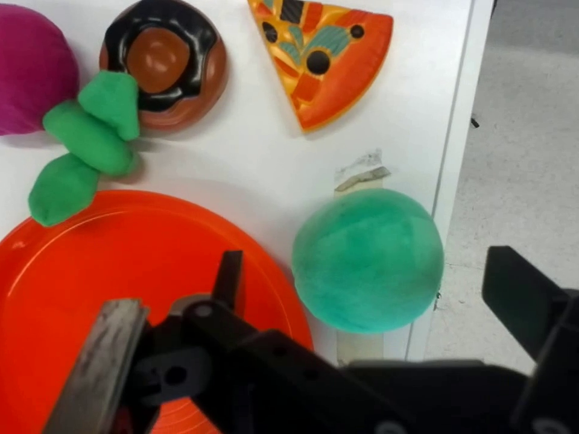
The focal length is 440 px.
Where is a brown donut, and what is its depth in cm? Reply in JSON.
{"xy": [157, 31], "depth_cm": 20.0}
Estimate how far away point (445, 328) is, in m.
1.109
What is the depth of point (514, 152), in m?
1.021
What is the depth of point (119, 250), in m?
0.237
